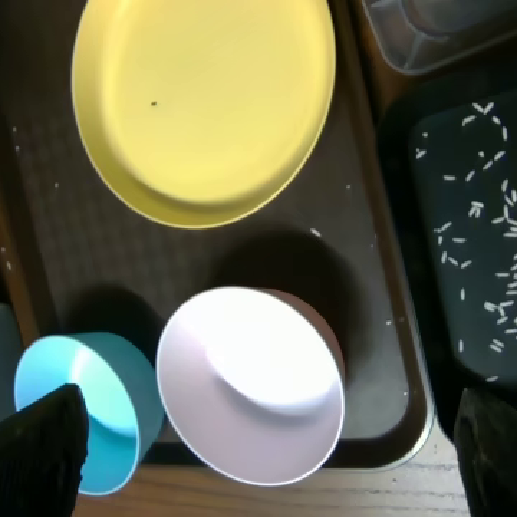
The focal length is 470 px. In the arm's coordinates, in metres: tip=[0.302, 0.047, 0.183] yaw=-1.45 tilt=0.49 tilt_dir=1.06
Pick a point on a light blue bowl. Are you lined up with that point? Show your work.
Light blue bowl: pixel (115, 408)
Going straight down, the gripper lands at: (395, 278)
Error right in the image ~ -0.217 m
Error up in the image ~ -0.128 m
Image right, in the arm's axes = (cos(yaw), sin(yaw)) = (cos(-1.45), sin(-1.45)) = (0.121, -0.993)
Image up, in the arm's axes = (-sin(yaw), cos(yaw)) = (0.993, 0.121)
Move = error right * image right + error up * image up = -0.217 * (0.121, -0.993) + (-0.128) * (0.993, 0.121) = (-0.153, 0.200) m
Target = tip + move = (0.302, 0.047) + (-0.153, 0.200) = (0.149, 0.247) m
Length of the move = sqrt((-0.153)**2 + 0.200**2) = 0.252 m
Lined up (within 0.02 m)? 0.252 >= 0.02, so no
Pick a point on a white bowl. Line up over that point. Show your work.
White bowl: pixel (249, 364)
Going straight down, the gripper lands at: (395, 278)
Error right in the image ~ -0.095 m
Error up in the image ~ -0.069 m
Image right, in the arm's axes = (cos(yaw), sin(yaw)) = (cos(-1.45), sin(-1.45)) = (0.121, -0.993)
Image up, in the arm's axes = (-sin(yaw), cos(yaw)) = (0.993, 0.121)
Move = error right * image right + error up * image up = -0.095 * (0.121, -0.993) + (-0.069) * (0.993, 0.121) = (-0.080, 0.086) m
Target = tip + move = (0.302, 0.047) + (-0.080, 0.086) = (0.222, 0.133) m
Length of the move = sqrt((-0.080)**2 + 0.086**2) = 0.117 m
Lined up already (within 0.02 m)? 0.117 >= 0.02, so no
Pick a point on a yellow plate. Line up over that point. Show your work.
Yellow plate: pixel (204, 72)
Going straight down, the gripper lands at: (395, 278)
Error right in the image ~ -0.125 m
Error up in the image ~ 0.121 m
Image right, in the arm's axes = (cos(yaw), sin(yaw)) = (cos(-1.45), sin(-1.45)) = (0.121, -0.993)
Image up, in the arm's axes = (-sin(yaw), cos(yaw)) = (0.993, 0.121)
Move = error right * image right + error up * image up = -0.125 * (0.121, -0.993) + 0.121 * (0.993, 0.121) = (0.105, 0.139) m
Target = tip + move = (0.302, 0.047) + (0.105, 0.139) = (0.407, 0.186) m
Length of the move = sqrt(0.105**2 + 0.139**2) = 0.174 m
Lined up already (within 0.02 m)? 0.174 >= 0.02, so no
